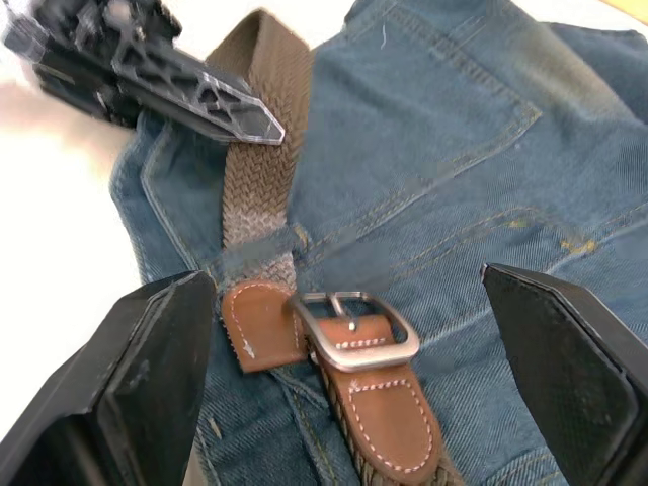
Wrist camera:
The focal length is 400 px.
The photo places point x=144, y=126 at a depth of 194 millimeters.
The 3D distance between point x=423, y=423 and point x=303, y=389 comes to 42 millimeters.
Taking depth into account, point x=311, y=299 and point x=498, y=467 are 86 millimeters apart.
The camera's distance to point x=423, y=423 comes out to 121 millimeters.
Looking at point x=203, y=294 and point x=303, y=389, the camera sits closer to point x=203, y=294.
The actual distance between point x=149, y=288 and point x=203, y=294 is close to 16 millimeters.
